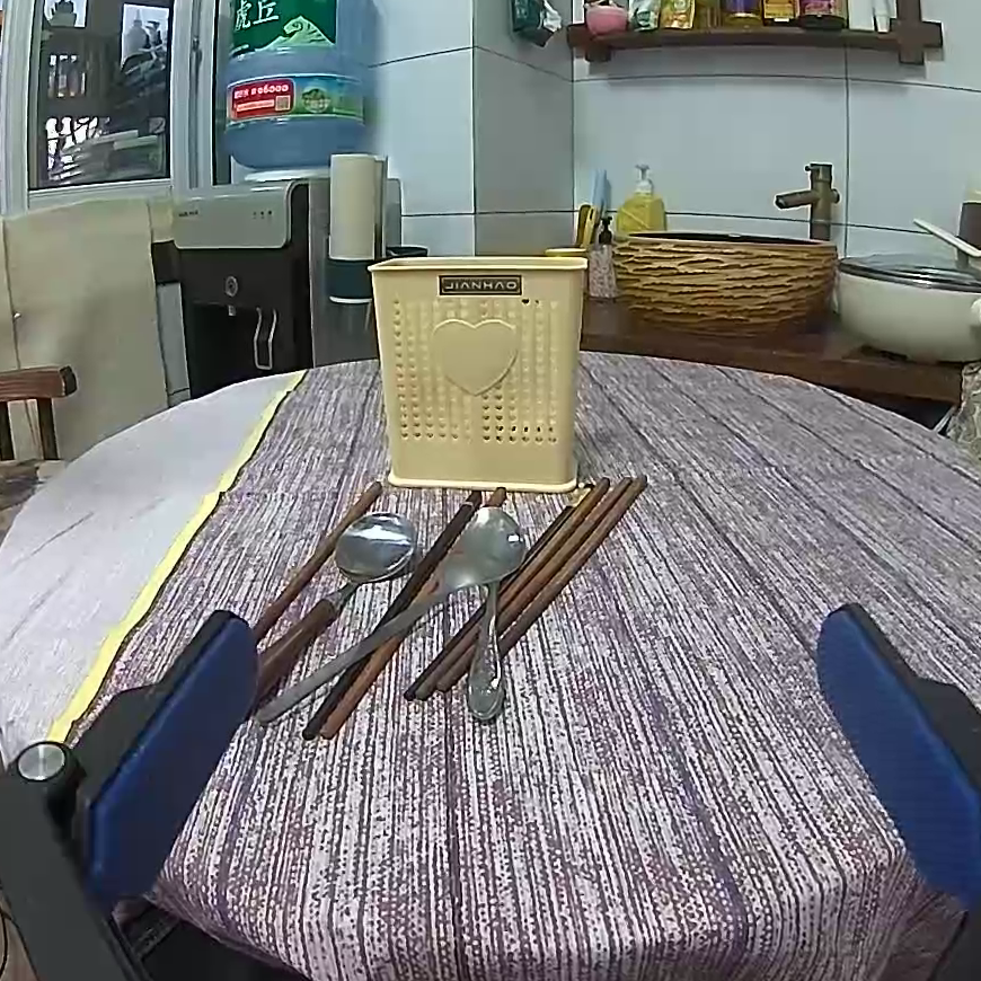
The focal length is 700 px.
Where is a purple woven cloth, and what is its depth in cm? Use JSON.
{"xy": [650, 887], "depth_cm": 17.4}
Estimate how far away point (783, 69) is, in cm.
119.0
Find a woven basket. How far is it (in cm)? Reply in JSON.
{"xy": [700, 282], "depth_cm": 97.5}
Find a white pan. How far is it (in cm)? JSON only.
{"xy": [926, 312], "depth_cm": 79.6}
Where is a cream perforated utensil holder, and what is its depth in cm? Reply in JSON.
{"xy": [475, 338], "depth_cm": 44.2}
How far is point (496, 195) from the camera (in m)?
1.201
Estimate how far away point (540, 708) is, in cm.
26.3
